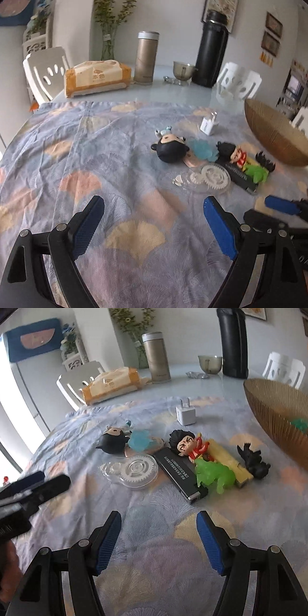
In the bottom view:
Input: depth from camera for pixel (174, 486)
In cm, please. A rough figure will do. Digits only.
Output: 16
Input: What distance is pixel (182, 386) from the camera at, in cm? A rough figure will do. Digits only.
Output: 39
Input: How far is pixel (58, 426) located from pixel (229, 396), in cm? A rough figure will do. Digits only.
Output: 50
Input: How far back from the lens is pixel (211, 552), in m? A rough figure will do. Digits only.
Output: 0.07
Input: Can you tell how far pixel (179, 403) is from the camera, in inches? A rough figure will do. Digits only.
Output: 12
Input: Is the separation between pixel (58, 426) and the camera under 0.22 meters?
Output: nope
